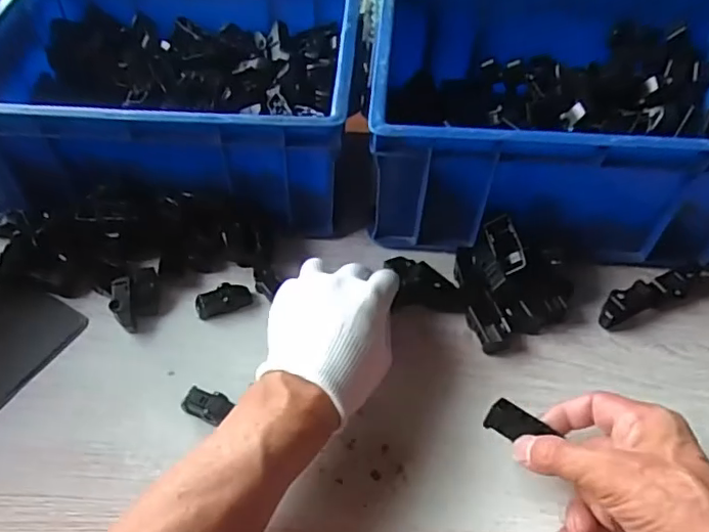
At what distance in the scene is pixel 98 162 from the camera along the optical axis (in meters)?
0.480

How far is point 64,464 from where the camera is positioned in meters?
0.386

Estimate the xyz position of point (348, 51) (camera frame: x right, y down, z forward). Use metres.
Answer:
(-0.007, -0.178, 0.501)

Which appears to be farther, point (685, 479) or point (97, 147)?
point (97, 147)

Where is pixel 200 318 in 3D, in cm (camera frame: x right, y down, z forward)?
(-12.9, 4.4, 46.4)

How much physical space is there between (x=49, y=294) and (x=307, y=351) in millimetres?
249

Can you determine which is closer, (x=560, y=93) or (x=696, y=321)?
(x=696, y=321)

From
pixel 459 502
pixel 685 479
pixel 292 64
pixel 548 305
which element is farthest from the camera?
pixel 292 64

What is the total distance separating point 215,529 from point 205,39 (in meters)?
0.506

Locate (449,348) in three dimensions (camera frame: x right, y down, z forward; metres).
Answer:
(0.075, 0.067, 0.461)

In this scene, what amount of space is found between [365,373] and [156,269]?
0.715ft

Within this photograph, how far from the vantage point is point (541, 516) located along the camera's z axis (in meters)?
0.372

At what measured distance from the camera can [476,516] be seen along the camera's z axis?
36.8 centimetres

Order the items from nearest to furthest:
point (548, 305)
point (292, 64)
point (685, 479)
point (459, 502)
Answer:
point (685, 479)
point (459, 502)
point (548, 305)
point (292, 64)

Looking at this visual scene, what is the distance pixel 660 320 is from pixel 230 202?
1.202 feet

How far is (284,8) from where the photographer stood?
61.7 centimetres

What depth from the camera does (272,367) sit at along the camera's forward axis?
37.8cm

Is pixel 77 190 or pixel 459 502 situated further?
pixel 77 190

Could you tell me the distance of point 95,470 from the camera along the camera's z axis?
0.383 meters

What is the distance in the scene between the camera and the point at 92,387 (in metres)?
0.430

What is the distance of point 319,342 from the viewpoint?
0.377m

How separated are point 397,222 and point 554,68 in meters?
0.240

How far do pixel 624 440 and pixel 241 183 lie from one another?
0.336 metres
